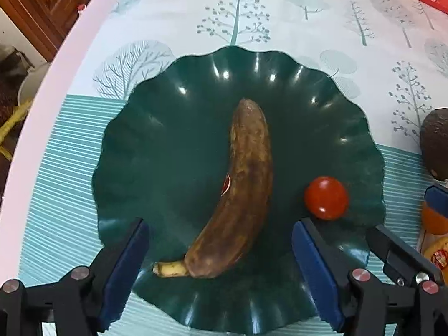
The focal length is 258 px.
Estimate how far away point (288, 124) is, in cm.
22.2
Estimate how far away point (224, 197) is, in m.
0.18
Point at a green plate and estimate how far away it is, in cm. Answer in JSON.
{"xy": [152, 141], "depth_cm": 21.9}
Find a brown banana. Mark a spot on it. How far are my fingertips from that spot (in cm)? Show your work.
Where the fingertips would meet: at (217, 224), depth ≈ 13.1 cm
Brown banana: at (240, 191), depth ≈ 17.2 cm
Forward = object depth - fingertip depth = 17.2 - 13.1 = 4.1 cm
Right of the fingertips ≈ 1.6 cm
Down from the fingertips ≈ -1.2 cm
Distance = √(forward² + right² + down²) = √(4.1² + 1.6² + (-1.2)²) = 4.6 cm
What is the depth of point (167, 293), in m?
0.17
